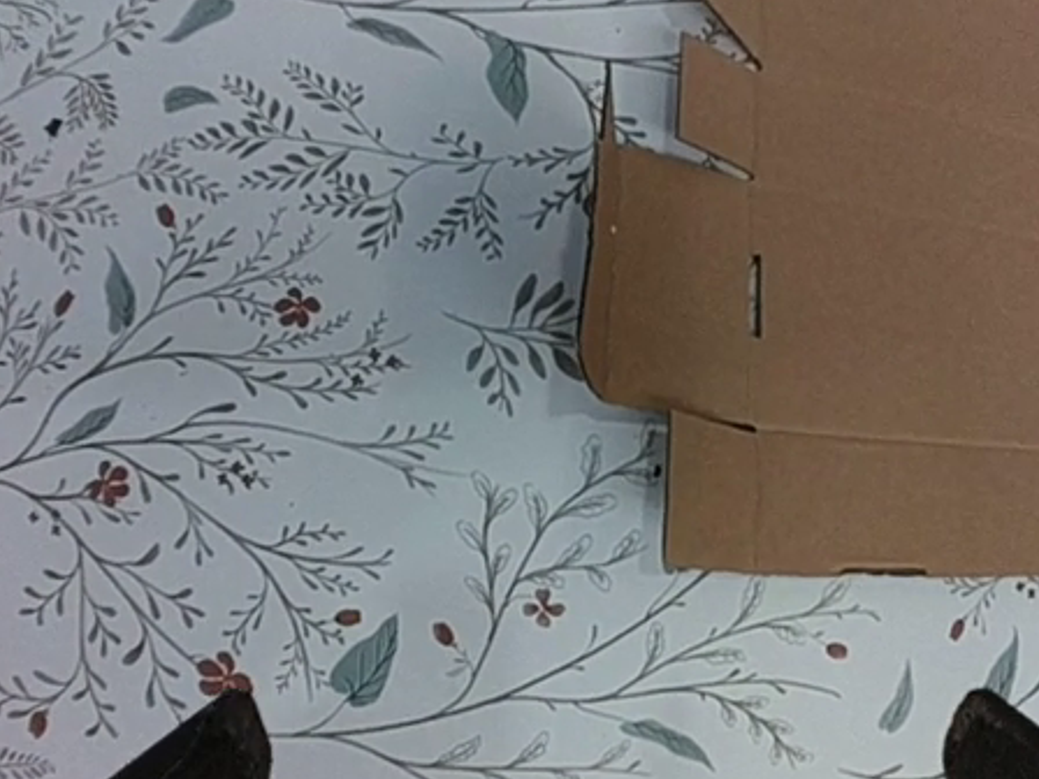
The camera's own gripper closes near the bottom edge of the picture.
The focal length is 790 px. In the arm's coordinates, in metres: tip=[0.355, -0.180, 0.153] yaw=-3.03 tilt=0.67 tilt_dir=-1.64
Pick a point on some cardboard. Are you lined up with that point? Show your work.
Cardboard: at (933, 348)
Going straight down, the gripper lands at: (539, 617)
Error right in the picture ≈ 0.144 m
Error up in the picture ≈ 0.092 m
Picture right, in the arm's axes = (cos(yaw), sin(yaw)) = (cos(-3.03), sin(-3.03)) = (-0.994, -0.111)
Picture up, in the arm's axes = (-sin(yaw), cos(yaw)) = (0.111, -0.994)
Move = error right · picture right + error up · picture up = 0.144 · (-0.994, -0.111) + 0.092 · (0.111, -0.994) = (-0.133, -0.107) m
Target = tip + move = (0.355, -0.180) + (-0.133, -0.107) = (0.222, -0.287) m
Distance to move = √((-0.133)² + (-0.107)²) = 0.171 m
Lined up (within 0.02 m)? 0.171 ≥ 0.02, so no
